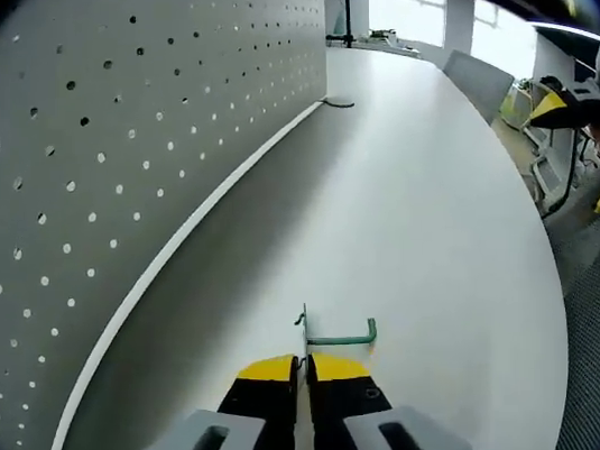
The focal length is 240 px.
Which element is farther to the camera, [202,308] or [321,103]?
[321,103]

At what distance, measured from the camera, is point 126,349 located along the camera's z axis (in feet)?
0.39

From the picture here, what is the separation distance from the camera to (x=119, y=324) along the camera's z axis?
5.19 inches

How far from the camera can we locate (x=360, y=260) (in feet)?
0.54

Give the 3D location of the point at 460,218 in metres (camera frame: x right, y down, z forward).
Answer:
(0.151, -0.009, 0.188)

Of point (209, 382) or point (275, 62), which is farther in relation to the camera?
point (275, 62)

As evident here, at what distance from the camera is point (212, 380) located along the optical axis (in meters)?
0.11

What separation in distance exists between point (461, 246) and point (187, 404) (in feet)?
0.76

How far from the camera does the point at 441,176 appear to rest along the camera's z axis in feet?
0.76

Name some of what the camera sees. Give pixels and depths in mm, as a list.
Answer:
- table (443, 225): 183 mm
- green hook (348, 340): 126 mm

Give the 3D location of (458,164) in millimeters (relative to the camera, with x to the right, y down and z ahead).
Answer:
(204, -82, 251)

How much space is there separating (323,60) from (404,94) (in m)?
0.23

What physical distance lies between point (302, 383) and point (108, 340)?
0.491 ft

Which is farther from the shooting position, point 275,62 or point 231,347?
point 275,62

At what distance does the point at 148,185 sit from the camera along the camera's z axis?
14.2 cm

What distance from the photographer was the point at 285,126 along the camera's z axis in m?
0.30

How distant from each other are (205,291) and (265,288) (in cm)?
4.3

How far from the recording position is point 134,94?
0.10 meters
